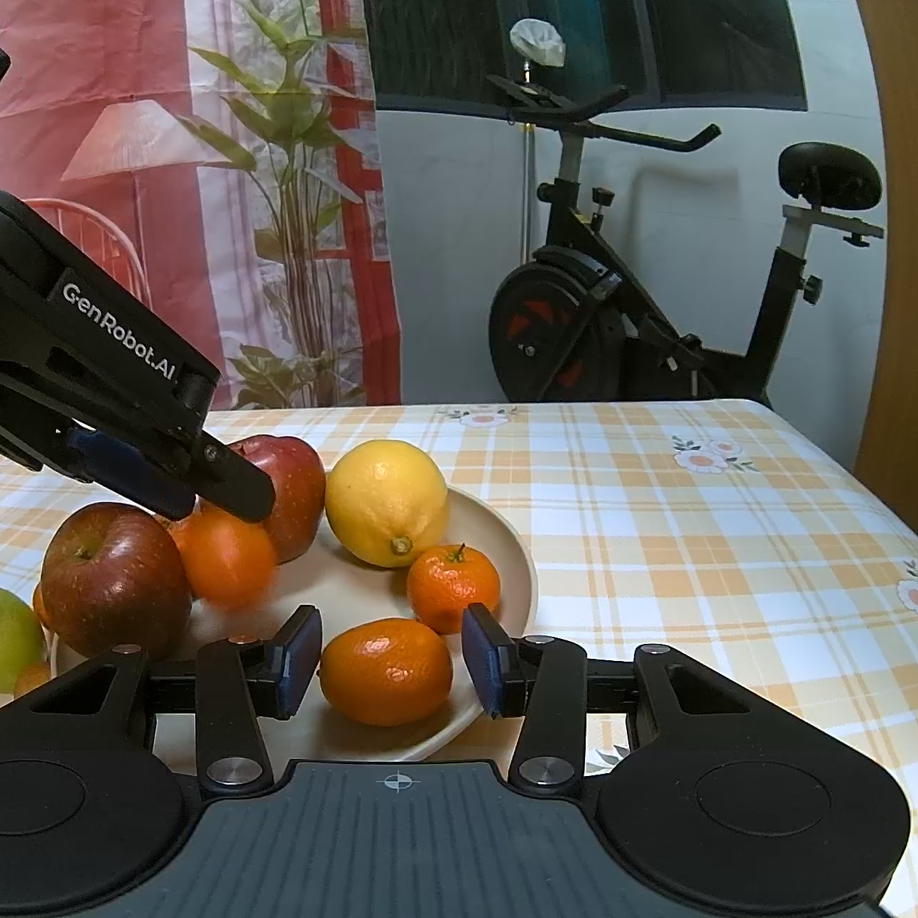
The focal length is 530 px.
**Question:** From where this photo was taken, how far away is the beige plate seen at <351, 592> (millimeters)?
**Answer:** 227 millimeters

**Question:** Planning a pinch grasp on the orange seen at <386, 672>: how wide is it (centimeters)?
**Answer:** 3.9 centimeters

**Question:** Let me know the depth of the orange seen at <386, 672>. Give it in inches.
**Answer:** 5.6 inches

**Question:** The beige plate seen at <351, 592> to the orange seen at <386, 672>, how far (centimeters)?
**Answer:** 8.7 centimeters

